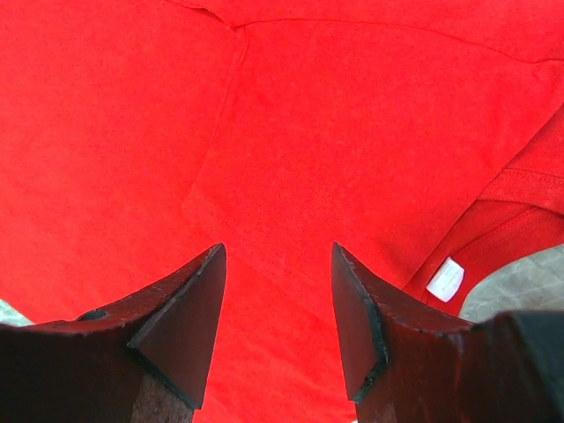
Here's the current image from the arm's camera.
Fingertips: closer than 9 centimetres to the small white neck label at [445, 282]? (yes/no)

no

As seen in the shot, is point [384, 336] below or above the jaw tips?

below

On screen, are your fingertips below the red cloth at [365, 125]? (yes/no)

yes

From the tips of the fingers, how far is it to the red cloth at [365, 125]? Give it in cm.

~12.0 centimetres

